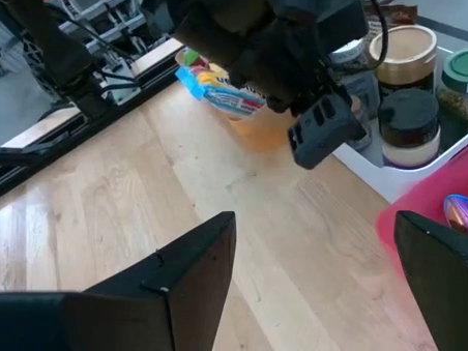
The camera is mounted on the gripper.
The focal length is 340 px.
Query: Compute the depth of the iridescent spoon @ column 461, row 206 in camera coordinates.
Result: 28.6 cm
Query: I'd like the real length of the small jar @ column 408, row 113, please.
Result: 6.2 cm
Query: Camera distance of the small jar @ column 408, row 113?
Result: 25.1 cm
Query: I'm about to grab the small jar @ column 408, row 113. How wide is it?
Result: 4.3 cm
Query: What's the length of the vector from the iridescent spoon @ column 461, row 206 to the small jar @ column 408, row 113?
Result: 10.1 cm
